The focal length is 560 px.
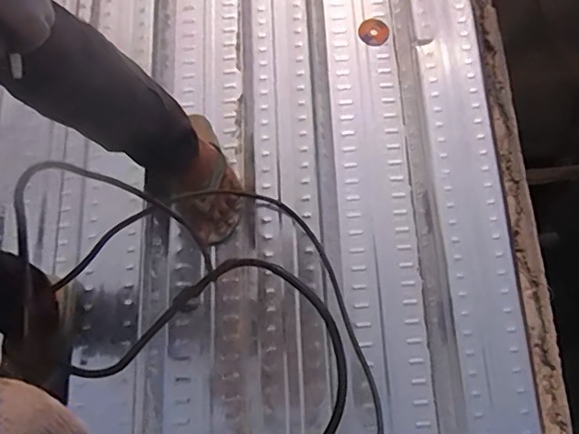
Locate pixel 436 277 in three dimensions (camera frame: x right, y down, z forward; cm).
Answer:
(26.1, 10.7, 97.3)

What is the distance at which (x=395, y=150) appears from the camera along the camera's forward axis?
107.4 centimetres

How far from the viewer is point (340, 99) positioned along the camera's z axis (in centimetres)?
112.5

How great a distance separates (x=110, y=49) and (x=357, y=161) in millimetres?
485

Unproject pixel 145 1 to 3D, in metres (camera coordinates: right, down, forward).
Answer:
(-0.290, -0.440, 1.182)

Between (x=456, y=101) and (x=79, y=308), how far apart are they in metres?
0.785

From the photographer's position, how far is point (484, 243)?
3.154 ft

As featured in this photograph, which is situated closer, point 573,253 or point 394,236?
point 394,236

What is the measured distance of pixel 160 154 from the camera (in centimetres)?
88.8

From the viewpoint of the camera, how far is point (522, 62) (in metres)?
1.829

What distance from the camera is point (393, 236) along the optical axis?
1026 millimetres

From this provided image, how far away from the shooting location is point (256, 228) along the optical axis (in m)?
1.019

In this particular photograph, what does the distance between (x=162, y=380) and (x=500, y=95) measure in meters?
0.839

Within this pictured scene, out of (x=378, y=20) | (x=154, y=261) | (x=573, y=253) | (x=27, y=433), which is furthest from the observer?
(x=573, y=253)

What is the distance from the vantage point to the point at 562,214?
2.207 meters

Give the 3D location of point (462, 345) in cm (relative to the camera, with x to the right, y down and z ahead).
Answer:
(28.8, 21.5, 91.4)

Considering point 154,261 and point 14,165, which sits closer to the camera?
point 154,261

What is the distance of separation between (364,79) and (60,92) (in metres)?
0.604

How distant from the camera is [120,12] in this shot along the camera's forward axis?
1192 millimetres

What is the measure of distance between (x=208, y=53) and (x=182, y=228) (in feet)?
1.288

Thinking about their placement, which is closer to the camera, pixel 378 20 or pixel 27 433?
pixel 27 433

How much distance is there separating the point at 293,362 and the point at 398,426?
8.11 inches

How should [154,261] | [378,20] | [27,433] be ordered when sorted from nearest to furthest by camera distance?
1. [27,433]
2. [154,261]
3. [378,20]
